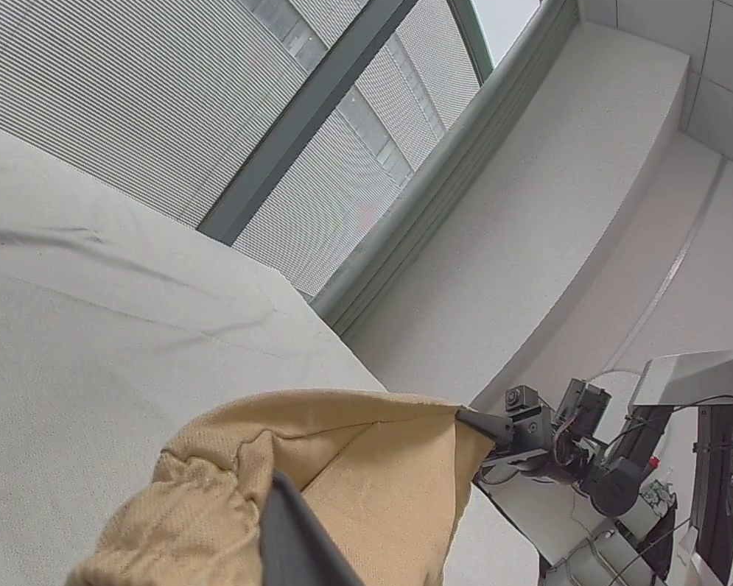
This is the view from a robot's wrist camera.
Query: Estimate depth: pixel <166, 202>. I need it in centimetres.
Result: about 123.5 cm
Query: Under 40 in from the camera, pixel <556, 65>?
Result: no
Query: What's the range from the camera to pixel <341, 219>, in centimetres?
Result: about 183.1 cm
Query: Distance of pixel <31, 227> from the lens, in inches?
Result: about 16.6 in
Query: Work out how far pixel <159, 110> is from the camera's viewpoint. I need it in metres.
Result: about 1.025 m
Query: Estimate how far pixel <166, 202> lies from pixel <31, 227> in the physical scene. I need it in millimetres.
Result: about 875 mm
